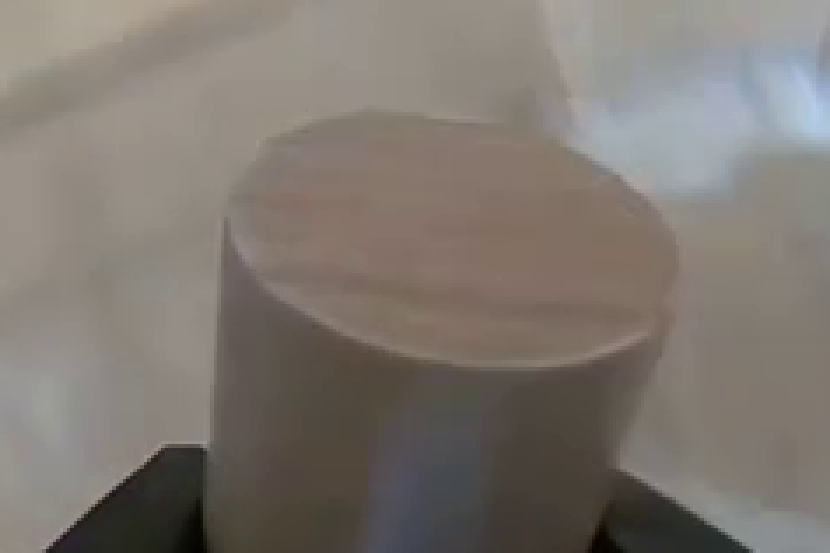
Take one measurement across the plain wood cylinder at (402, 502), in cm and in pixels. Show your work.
True size ≈ 2.7 cm
Edge pixels: (208, 485), (599, 521)
Size in the image = √((599 - 208)² + (521 - 485)²) = 393 px
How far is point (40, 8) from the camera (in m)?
0.242
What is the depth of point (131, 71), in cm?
23.4
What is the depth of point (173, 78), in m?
0.229
